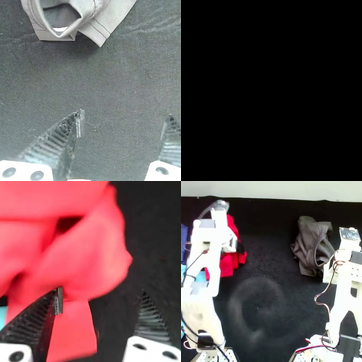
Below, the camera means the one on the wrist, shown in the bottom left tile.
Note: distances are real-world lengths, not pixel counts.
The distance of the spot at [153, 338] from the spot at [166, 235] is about 8.8cm.
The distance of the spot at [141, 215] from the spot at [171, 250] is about 3.7cm.
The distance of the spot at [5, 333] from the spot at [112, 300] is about 10.0cm.
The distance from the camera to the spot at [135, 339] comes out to 8.1cm.
